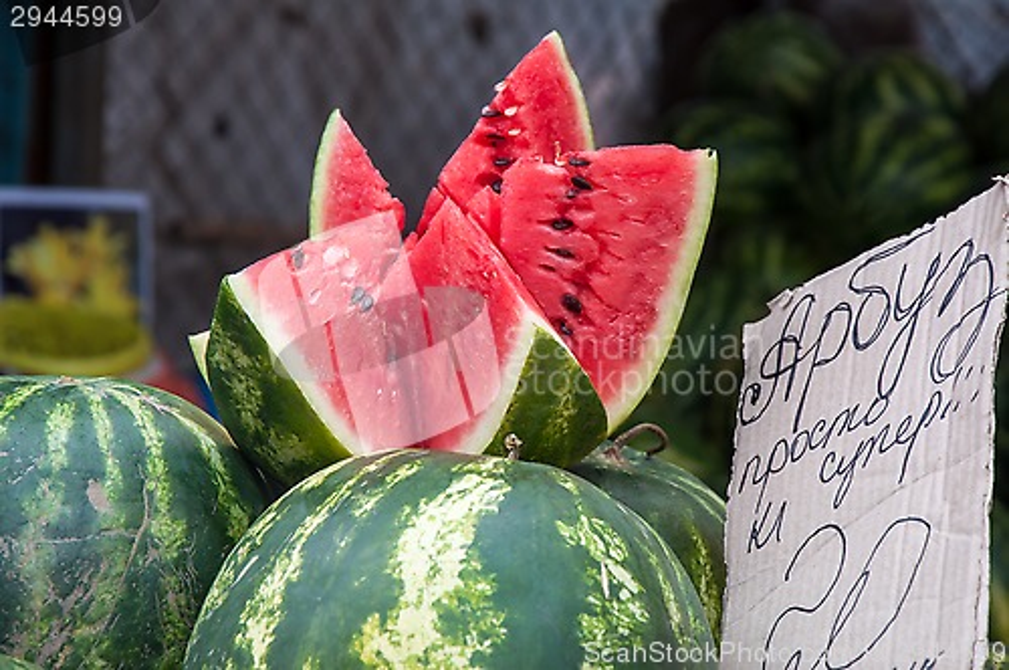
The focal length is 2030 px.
### Tell me the distance from the camera to the striped green watermelon seen at column 668, row 511. In cm, please. Format: JSON
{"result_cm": 116.7}

### Tell me the distance from the camera to the dark green watermelon seen at column 771, row 63. In cm, please. Format: JSON
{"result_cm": 279.1}

### Tell me the distance from the camera to the watermelon seen at column 479, row 281. In cm, please. Format: JSON
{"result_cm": 116.2}

### Tell me the distance from the camera to pixel column 388, row 356. In cm, please. Format: JSON
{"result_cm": 116.6}

### Tell me the distance from the camera to pixel column 925, row 287. In cm, please. Format: JSON
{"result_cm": 108.6}

### Tell me the distance from the camera to pixel column 138, row 269. In cm, please. Format: JSON
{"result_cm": 253.3}

